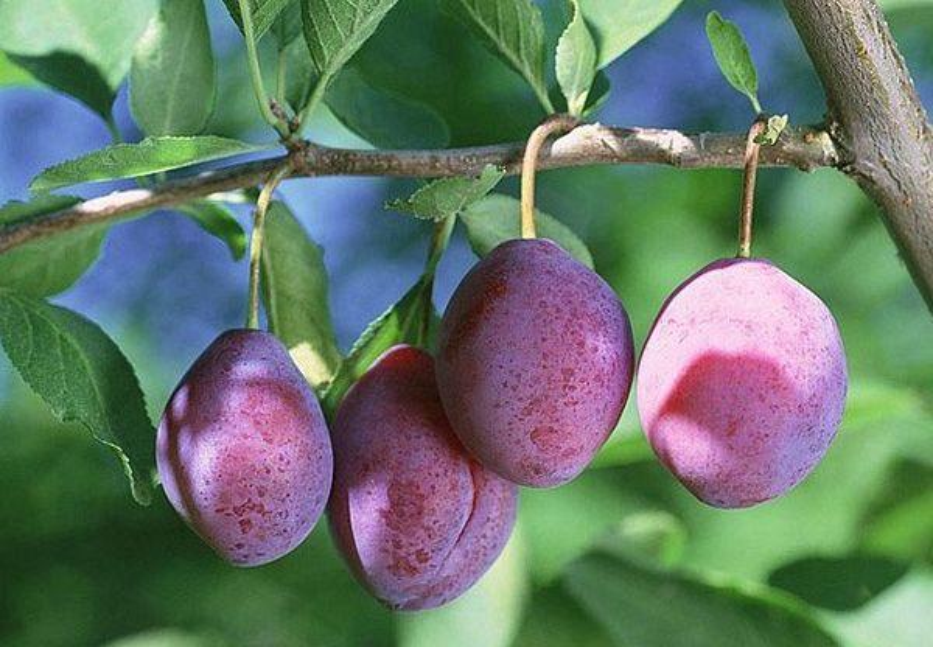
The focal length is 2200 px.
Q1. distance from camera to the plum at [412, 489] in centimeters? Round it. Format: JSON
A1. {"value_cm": 44}

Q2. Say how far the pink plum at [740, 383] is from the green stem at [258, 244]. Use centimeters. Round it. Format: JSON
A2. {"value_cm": 10}

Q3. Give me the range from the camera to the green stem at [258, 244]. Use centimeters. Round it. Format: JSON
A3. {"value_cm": 45}

